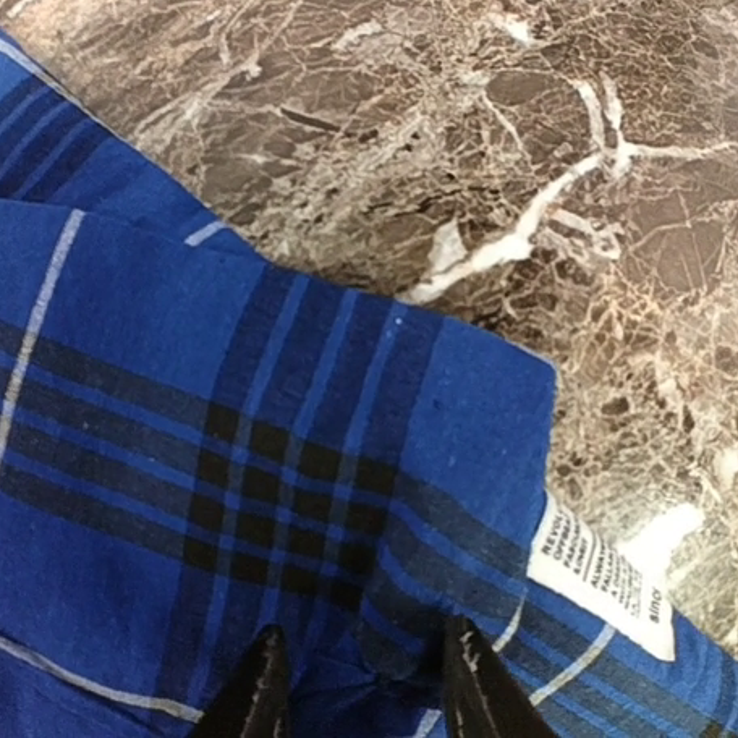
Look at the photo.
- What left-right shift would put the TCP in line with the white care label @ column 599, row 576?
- Right by 51mm
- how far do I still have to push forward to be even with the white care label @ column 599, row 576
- 16mm
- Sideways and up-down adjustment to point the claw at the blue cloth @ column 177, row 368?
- Left by 37mm / up by 42mm
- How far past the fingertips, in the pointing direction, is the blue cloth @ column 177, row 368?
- 30mm
